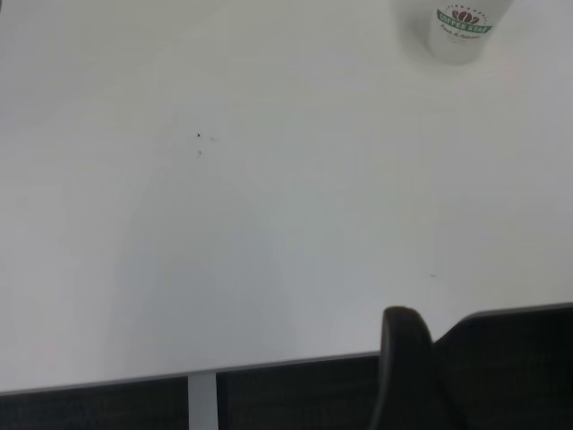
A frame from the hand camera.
the surface at (x=500, y=365) depth (from camera) (cm): 135.7
depth of the surface at (x=21, y=156) (cm): 55.5
the surface at (x=339, y=296) depth (from camera) (cm): 49.8
Euclidean the surface at (x=21, y=156)–the surface at (x=339, y=296) (cm): 34.7
lens-to-surface at (x=247, y=391) distance (cm): 131.7
